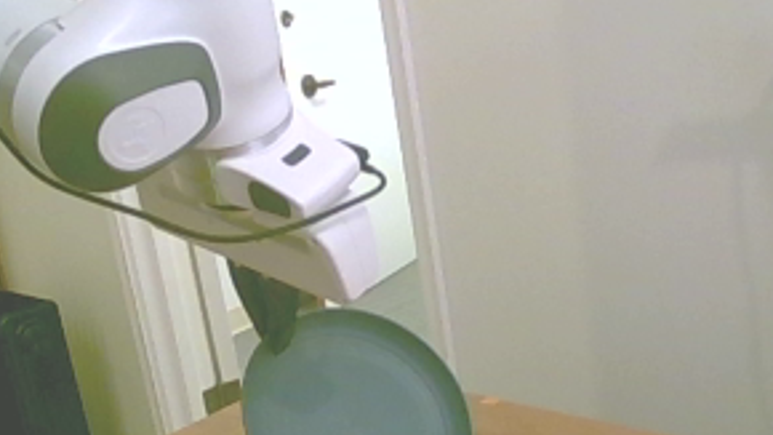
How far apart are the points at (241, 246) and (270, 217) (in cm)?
7.0
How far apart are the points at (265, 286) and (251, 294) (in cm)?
2.3
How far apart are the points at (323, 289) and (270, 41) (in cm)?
17.7
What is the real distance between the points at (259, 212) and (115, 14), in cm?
16.5
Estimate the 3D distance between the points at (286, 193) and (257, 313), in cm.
17.2
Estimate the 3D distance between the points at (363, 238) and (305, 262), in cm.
4.6
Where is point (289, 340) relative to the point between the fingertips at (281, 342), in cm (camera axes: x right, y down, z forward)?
0.8, -0.3, -0.9
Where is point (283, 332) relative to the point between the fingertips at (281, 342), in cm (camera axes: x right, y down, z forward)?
0.7, -1.1, -2.4
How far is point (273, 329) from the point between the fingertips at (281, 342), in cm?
3.2
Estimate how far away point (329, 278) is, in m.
0.716
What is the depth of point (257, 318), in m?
0.814
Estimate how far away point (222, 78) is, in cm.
63.2
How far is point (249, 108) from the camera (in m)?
0.659
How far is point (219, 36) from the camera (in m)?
0.618
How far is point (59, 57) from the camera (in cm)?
56.9
